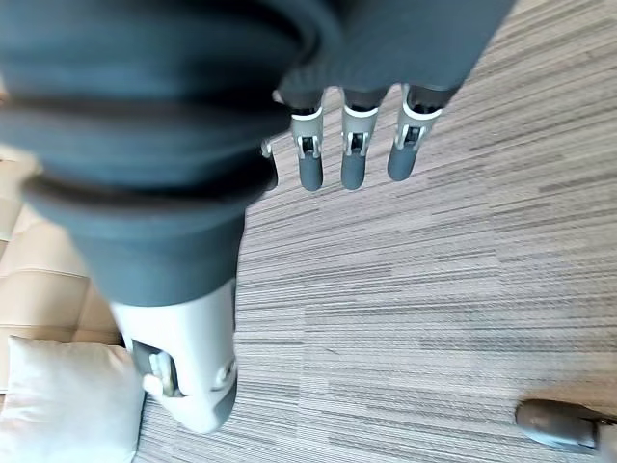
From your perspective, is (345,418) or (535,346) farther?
(345,418)

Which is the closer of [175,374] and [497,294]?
[175,374]

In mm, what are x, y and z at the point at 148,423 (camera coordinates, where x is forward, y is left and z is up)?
(1021, 488, -590)

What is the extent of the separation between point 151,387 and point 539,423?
63.9 cm

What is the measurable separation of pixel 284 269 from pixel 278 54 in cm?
84.4

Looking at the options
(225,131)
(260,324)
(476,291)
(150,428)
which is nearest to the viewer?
(225,131)

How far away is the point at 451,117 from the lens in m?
0.731

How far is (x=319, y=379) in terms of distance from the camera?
736 mm

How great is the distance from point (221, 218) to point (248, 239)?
0.977m

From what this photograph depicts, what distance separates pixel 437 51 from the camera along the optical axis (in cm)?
6.1

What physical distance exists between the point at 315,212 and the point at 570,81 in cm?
61.1

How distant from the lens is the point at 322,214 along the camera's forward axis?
0.870 metres

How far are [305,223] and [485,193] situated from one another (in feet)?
1.477

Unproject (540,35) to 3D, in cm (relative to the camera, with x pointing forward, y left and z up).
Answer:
(66.7, -53.9, 46.7)

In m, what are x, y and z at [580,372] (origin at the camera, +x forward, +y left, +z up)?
(0.493, -0.462, -0.204)

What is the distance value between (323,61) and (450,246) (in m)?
0.676

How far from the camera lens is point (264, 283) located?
920mm

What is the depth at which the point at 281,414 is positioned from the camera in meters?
0.768

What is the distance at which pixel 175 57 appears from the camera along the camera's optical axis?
1.47 inches

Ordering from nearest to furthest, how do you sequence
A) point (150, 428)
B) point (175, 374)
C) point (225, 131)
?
point (225, 131)
point (175, 374)
point (150, 428)

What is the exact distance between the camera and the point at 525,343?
0.542 metres

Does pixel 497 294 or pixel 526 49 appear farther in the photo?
pixel 526 49

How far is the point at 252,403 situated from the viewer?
2.696 feet
